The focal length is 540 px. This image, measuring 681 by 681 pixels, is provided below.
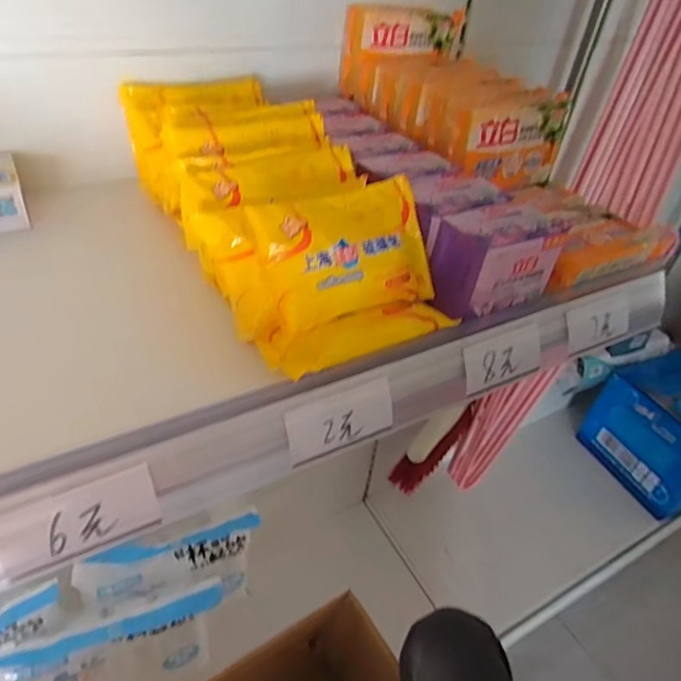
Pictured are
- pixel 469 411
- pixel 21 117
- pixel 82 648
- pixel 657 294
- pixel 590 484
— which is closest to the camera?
pixel 21 117

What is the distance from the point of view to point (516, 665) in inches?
47.89

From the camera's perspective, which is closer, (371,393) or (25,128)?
(371,393)

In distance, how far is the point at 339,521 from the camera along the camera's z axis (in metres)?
1.21

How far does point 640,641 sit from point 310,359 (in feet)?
4.28

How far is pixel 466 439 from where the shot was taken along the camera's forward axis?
3.552 ft

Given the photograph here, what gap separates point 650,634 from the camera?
121.2cm

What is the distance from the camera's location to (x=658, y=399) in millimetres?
1240

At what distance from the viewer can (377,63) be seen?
1.596ft

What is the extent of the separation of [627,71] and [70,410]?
0.81 meters

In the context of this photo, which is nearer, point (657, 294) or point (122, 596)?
point (657, 294)

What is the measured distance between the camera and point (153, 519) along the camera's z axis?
27.5 cm

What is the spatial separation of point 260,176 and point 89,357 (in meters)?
0.24

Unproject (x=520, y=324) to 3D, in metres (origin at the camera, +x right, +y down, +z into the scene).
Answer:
(0.126, -0.011, 0.376)

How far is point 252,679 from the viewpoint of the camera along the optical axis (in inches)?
26.32

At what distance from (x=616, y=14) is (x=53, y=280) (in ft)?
2.63

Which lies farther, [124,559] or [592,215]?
[124,559]

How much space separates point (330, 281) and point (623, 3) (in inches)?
28.33

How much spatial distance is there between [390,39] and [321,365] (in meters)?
0.38

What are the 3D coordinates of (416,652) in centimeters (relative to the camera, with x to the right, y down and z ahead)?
(8.3, 34.0, 58.5)

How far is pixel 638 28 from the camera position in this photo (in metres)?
0.71

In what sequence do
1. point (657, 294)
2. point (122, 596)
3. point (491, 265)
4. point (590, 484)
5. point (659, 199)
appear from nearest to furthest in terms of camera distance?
point (491, 265), point (657, 294), point (122, 596), point (659, 199), point (590, 484)

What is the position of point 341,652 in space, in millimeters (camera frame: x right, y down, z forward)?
(2, 385, 664)
